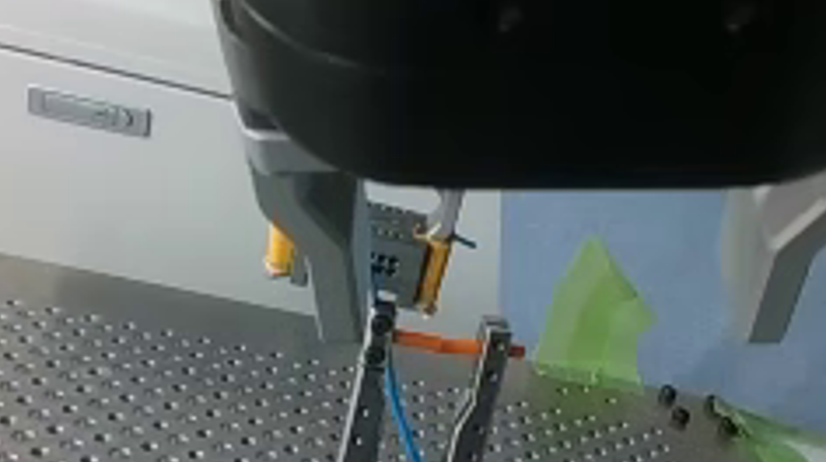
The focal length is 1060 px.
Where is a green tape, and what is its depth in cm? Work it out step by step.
Position in the image: (600, 316)
Opposite edges: (582, 383), (620, 270)
Span in pixels = sqrt((620 - 582)^2 + (383 - 270)^2) = 119 px
Actual span: about 7.5 cm
Depth = focal length * actual span / span in pixels = 1060 * 7.5 / 119 = 66.8 cm
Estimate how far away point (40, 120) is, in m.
1.04
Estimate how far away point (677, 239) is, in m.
0.96
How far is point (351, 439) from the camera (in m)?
0.23
